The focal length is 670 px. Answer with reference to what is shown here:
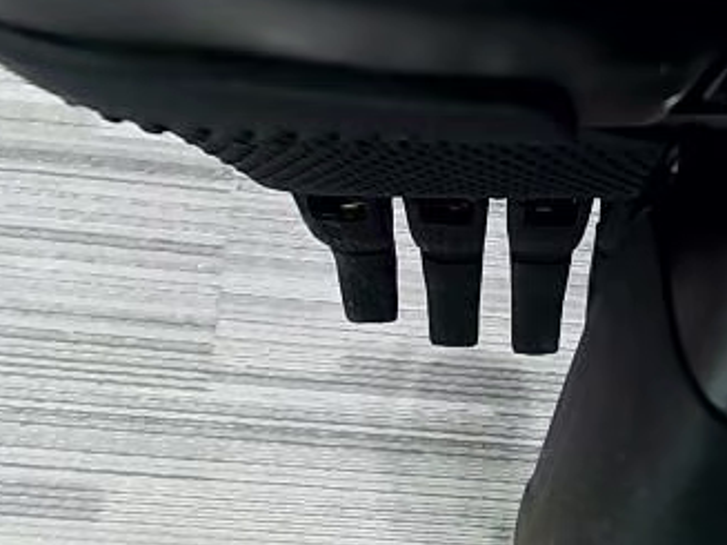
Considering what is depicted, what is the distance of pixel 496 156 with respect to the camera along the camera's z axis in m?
0.075

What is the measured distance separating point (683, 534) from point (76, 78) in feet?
0.201

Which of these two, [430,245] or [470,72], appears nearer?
[470,72]

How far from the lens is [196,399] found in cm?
58.0

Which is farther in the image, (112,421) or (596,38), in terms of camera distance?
(112,421)

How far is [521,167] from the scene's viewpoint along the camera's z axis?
2.96 inches

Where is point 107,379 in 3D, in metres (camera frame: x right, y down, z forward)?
(-0.198, 0.087, 0.593)

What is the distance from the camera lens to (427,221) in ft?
0.526

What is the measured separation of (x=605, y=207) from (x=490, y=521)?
475mm

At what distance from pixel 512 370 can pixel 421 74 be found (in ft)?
1.715

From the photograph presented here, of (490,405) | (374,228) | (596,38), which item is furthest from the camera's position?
(490,405)

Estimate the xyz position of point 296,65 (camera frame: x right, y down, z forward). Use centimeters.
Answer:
(-0.5, -1.6, 5.6)

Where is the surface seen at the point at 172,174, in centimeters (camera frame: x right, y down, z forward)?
(-15.4, -8.0, 62.5)

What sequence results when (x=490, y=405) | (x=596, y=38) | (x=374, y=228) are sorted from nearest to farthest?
(x=596, y=38) < (x=374, y=228) < (x=490, y=405)

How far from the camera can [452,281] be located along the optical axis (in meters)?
0.187

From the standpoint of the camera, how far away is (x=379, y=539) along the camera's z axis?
0.540m

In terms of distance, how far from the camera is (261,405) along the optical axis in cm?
57.2

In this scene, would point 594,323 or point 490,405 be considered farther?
point 490,405

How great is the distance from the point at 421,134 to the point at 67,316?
0.596 m

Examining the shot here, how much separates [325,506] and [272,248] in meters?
0.217

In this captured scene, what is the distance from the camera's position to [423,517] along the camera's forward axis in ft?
1.768

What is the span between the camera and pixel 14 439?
593 millimetres

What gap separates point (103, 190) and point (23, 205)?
6.3cm
